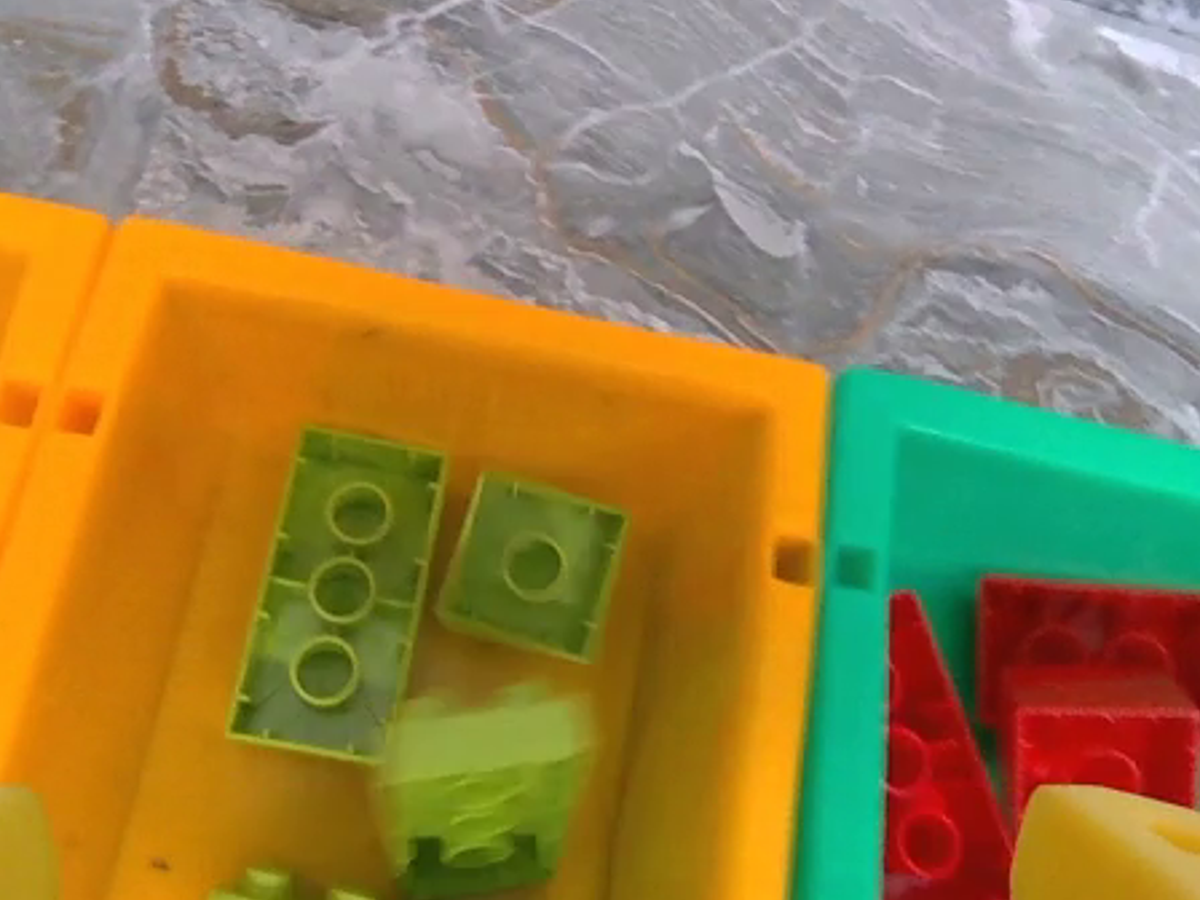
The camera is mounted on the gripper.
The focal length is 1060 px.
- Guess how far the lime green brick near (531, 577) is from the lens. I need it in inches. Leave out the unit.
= 8.5
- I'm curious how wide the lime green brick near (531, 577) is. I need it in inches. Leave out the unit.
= 1.3
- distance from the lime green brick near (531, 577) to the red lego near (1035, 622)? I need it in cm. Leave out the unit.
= 10.7
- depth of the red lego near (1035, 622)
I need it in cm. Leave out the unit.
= 22.0
